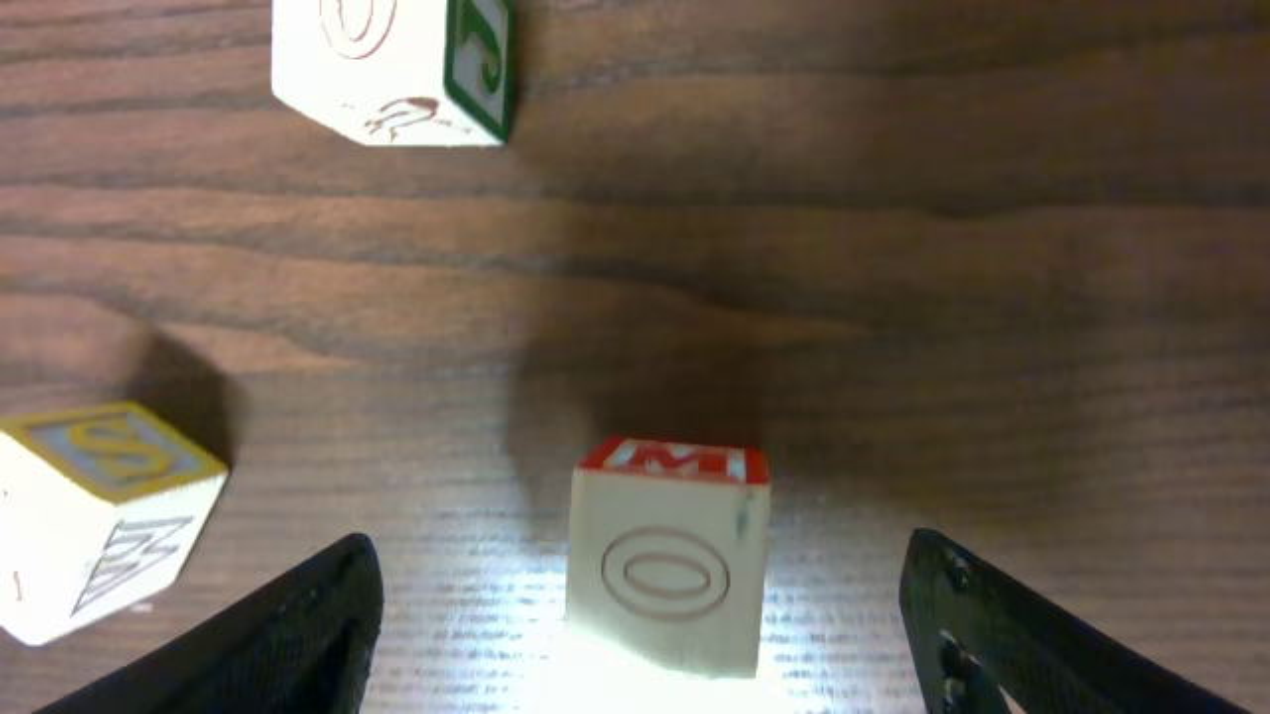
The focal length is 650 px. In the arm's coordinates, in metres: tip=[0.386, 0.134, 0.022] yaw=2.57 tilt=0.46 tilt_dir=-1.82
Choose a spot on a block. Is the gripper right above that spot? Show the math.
Block: at (112, 484)
Going straight down, the gripper lands at: (630, 584)
Error right in the picture ≈ -0.099 m
Error up in the picture ≈ 0.010 m
Picture right, in the arm's axes = (cos(yaw), sin(yaw)) = (cos(2.57), sin(2.57)) = (-0.841, 0.541)
Picture up, in the arm's axes = (-sin(yaw), cos(yaw)) = (-0.541, -0.841)
Move = error right × picture right + error up × picture up = -0.099 × (-0.841, 0.541) + 0.010 × (-0.541, -0.841) = (0.078, -0.062) m
Target = tip + move = (0.386, 0.134) + (0.078, -0.062) = (0.464, 0.072) m
Length of the move = √(0.078² + (-0.062)²) = 0.100 m
Lined up (within 0.02 m)? 0.100 ≥ 0.02, so no
